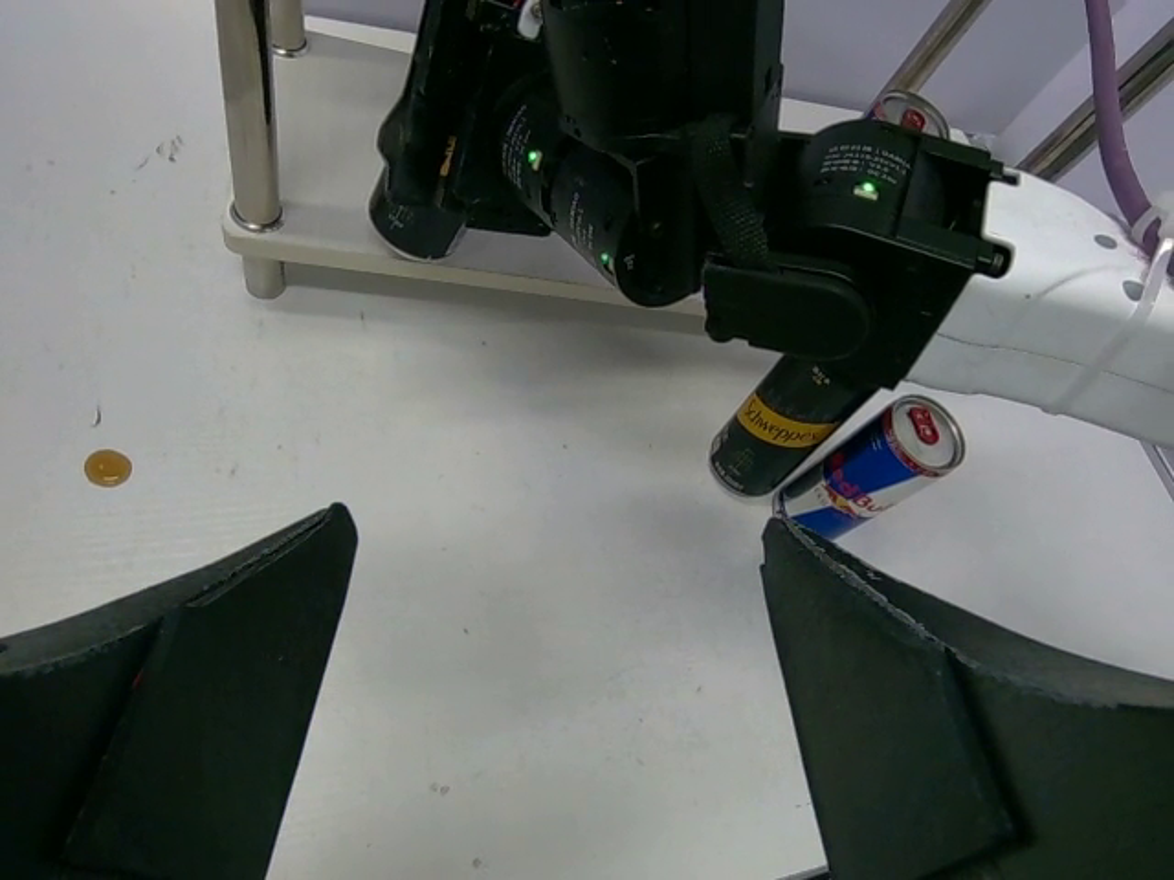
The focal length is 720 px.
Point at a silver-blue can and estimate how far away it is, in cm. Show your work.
Pixel: (877, 466)
Opposite edges: (846, 441), (895, 503)
Apparent size = sqrt((895 - 846)^2 + (503 - 441)^2) = 79 px
True size: about 4.7 cm
Distance = focal length * true size / apparent size = 720 * 4.7 / 79 = 42.8 cm
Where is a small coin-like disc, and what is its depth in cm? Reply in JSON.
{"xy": [109, 468], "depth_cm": 39.7}
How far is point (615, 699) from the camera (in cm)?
42.6
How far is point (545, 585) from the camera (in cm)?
44.5
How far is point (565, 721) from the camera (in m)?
0.411
